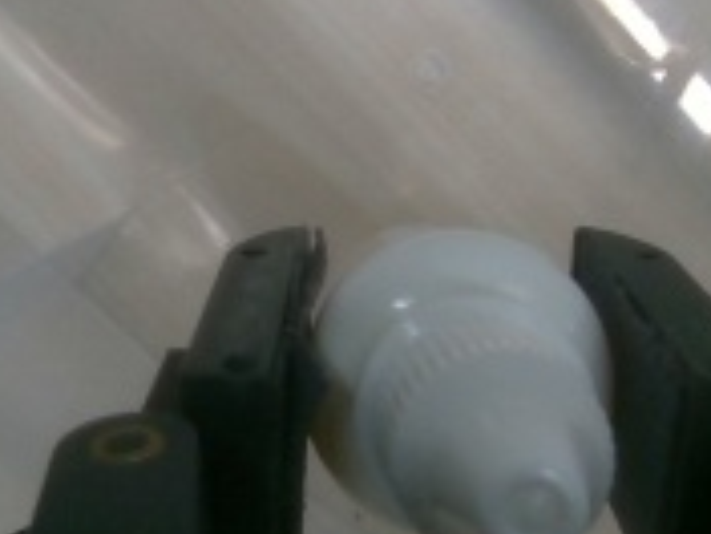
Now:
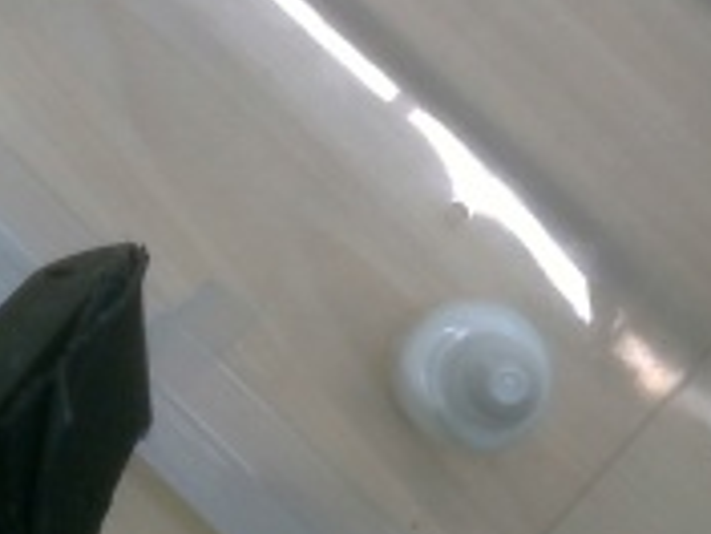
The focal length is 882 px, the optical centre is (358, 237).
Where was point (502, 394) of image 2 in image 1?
[509, 344]
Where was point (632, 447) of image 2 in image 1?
hidden
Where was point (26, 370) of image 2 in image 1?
on the gripper
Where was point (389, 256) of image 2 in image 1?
[341, 152]
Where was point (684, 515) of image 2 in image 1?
out of view
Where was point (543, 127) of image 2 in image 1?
out of view
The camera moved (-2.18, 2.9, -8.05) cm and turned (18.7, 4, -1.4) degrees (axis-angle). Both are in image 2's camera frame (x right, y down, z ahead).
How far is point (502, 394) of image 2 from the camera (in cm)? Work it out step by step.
Same point in image 1: (509, 344)
Lens distortion: small
With the camera's turn undone = (509, 344) rotated by (-18.7, -4, 1.4) degrees = (451, 661)
Parallax in y = 661 - 394 = 267 px
Pixels from centre = 661 - 237 = 424 px
Depth = (focal length * move down - pixels from centre * move ahead) / parallax = (882 * 2.9 - 424 * (-8.05)) / 267 = (2557.8 - (-3413.2)) / 267 = 5971 / 267 = 22.4 cm
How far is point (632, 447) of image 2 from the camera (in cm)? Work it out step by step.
Same point in image 1: hidden, so can't triangulate
Depth by eye: about 22.4 cm
